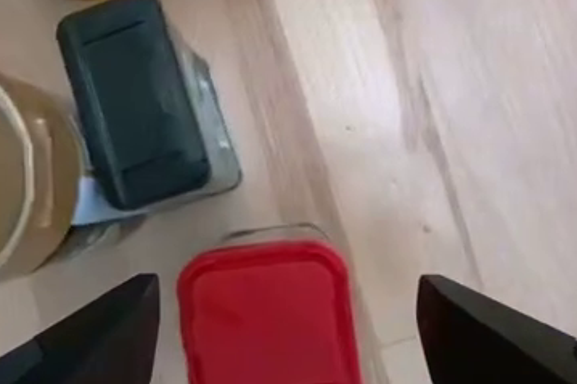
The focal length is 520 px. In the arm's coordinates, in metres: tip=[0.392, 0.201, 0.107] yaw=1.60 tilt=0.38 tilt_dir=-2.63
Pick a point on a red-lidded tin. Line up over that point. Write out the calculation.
Red-lidded tin: pixel (265, 320)
Where the gripper would land: (300, 270)
Gap right in the image ≈ -0.009 m
Gap up in the image ≈ -0.014 m
Image right, in the arm's axes = (cos(yaw), sin(yaw)) = (cos(1.60), sin(1.60)) = (-0.029, 1.000)
Image up, in the arm's axes = (-sin(yaw), cos(yaw)) = (-1.000, -0.029)
Move = gap right × image right + gap up × image up = -0.009 × (-0.029, 1.000) + (-0.014) × (-1.000, -0.029) = (0.014, -0.009) m
Target = tip + move = (0.392, 0.201) + (0.014, -0.009) = (0.406, 0.192) m
Distance to move = √(0.014² + (-0.009)²) = 0.017 m
Already lined up (within 0.02 m)? 0.017 < 0.02, so yes
